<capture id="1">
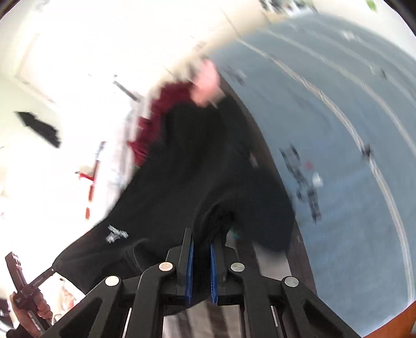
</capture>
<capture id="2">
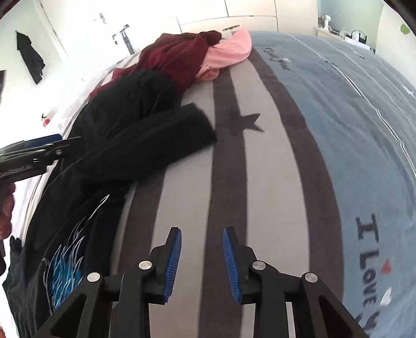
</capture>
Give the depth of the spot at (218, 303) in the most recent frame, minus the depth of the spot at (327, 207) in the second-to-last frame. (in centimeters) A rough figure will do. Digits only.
-20
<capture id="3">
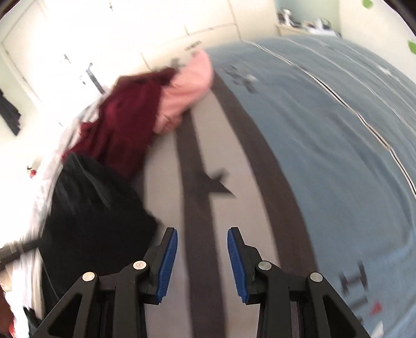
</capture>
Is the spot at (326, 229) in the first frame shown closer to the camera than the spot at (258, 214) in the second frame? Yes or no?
no
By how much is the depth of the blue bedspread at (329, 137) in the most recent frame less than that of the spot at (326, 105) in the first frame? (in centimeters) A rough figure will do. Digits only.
21
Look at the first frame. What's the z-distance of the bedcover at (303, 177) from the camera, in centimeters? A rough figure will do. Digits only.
40
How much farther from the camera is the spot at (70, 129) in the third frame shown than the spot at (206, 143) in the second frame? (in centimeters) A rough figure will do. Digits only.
41
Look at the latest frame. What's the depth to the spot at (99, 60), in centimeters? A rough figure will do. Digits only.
103
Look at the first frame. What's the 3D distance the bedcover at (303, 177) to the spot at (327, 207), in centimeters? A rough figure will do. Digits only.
10
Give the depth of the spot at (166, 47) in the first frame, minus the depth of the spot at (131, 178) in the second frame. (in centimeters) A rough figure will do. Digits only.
111
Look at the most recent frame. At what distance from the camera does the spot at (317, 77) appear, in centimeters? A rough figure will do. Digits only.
35
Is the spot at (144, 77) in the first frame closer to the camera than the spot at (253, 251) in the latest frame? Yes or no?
no
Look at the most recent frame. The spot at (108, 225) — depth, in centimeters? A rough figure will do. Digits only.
18
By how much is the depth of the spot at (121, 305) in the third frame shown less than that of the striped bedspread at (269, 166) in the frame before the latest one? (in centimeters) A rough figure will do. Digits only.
16
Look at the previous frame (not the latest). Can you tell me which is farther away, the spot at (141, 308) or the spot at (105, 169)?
spot at (105, 169)
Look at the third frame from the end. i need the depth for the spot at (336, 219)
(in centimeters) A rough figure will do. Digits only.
31
